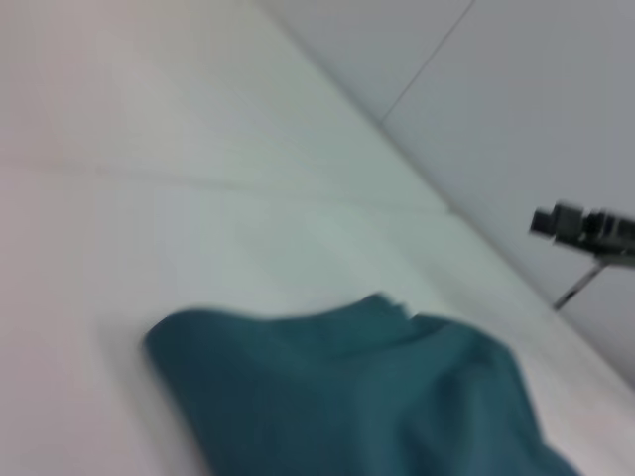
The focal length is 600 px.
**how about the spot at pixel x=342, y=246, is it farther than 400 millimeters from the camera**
yes

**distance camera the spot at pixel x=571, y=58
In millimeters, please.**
I'd estimate 798 millimeters.

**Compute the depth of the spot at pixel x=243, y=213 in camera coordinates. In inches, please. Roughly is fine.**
20 inches from the camera.

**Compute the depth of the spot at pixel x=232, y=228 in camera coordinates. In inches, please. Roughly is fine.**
I'd say 19 inches.

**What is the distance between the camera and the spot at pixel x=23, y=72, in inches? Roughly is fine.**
About 18 inches from the camera.

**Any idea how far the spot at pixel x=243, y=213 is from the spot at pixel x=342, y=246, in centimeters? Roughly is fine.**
I get 12 centimeters.

